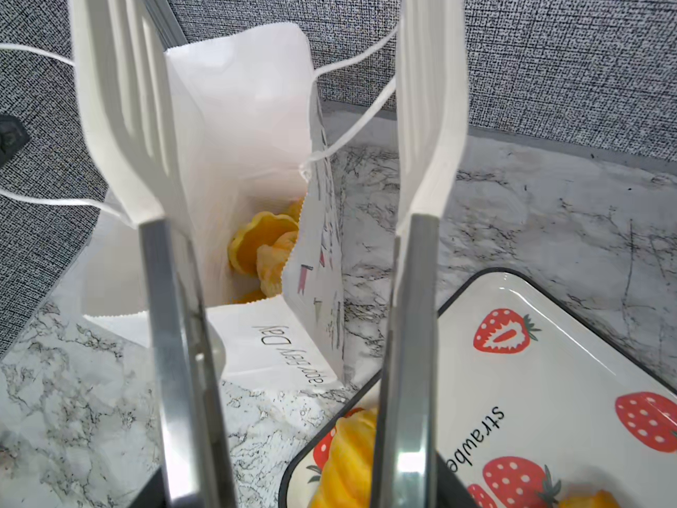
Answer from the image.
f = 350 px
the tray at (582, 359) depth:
38.6 cm
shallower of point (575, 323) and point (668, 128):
point (575, 323)
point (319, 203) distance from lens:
23.4 cm
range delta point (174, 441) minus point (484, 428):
-31.1 cm
